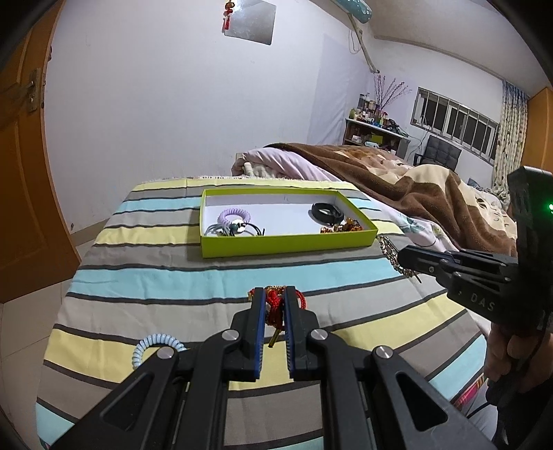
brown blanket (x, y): (415,187)
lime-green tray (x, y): (287,244)
